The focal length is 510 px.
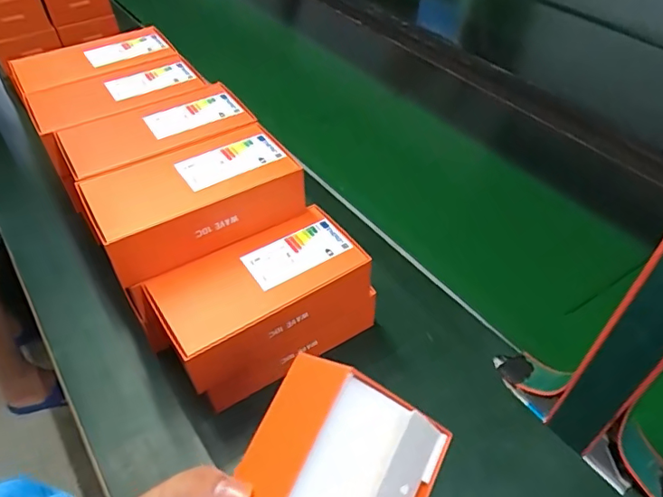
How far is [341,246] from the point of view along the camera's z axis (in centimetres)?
49.7

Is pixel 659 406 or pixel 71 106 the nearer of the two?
pixel 71 106

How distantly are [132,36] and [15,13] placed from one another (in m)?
0.249

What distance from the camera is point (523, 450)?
475mm

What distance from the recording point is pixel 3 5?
0.779 m

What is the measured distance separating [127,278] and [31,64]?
38.1cm

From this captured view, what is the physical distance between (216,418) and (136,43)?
500mm

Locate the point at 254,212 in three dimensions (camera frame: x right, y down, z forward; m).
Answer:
(-0.074, -0.034, 0.492)

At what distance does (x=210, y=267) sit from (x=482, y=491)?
319mm

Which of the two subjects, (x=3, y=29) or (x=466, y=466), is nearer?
(x=466, y=466)

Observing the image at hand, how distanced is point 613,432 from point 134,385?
0.437 metres

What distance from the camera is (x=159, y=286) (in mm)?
475

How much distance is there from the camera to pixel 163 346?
1.765ft

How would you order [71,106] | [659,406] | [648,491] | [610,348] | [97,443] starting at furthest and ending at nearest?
1. [659,406]
2. [71,106]
3. [97,443]
4. [648,491]
5. [610,348]

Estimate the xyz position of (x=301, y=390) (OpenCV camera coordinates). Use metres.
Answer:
(-0.017, 0.081, 0.293)

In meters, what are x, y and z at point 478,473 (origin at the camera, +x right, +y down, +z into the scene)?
(0.131, 0.201, 0.460)

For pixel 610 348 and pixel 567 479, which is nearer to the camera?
pixel 610 348

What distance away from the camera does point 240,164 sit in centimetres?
49.2

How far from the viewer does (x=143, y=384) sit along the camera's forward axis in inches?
20.13

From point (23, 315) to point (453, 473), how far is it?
129.0 centimetres

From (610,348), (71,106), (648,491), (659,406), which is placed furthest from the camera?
(659,406)

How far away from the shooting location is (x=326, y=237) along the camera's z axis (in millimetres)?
504

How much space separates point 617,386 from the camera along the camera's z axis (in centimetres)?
39.1
